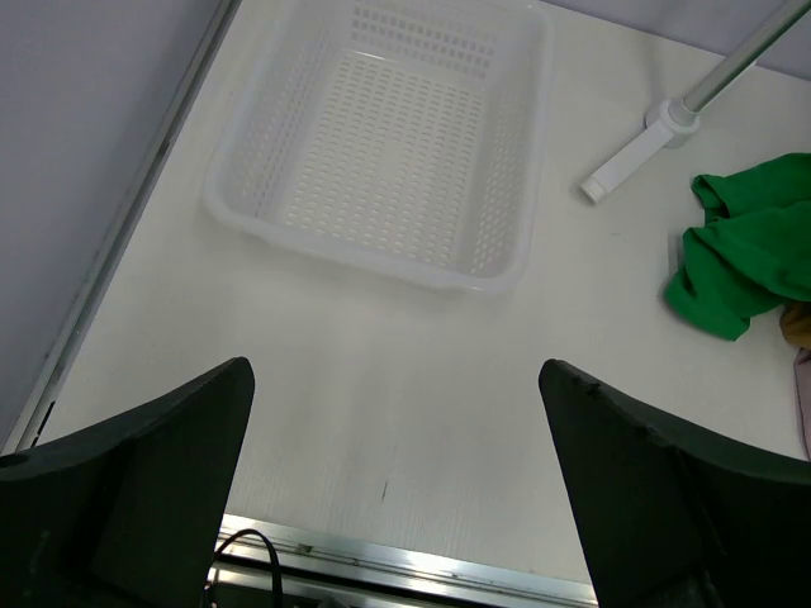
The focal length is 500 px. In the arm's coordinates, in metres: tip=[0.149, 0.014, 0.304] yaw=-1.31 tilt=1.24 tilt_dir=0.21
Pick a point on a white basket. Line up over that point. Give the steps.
White basket: at (382, 148)
Going straight down, the gripper lands at: (349, 455)
Gap right in the image ≈ 0.019 m
Gap up in the image ≈ 0.324 m
Image right, in the arm's axes = (cos(yaw), sin(yaw)) = (cos(-1.31), sin(-1.31)) = (0.258, -0.966)
Image up, in the arm's axes = (-sin(yaw), cos(yaw)) = (0.966, 0.258)
Move = gap right * image right + gap up * image up = 0.019 * (0.258, -0.966) + 0.324 * (0.966, 0.258) = (0.318, 0.065) m
Goal = tip + move = (0.149, 0.014) + (0.318, 0.065) = (0.467, 0.079) m
Distance to move = sqrt(0.318^2 + 0.065^2) = 0.325 m
Lined up to begin with (within 0.02 m)? 0.325 >= 0.02, so no
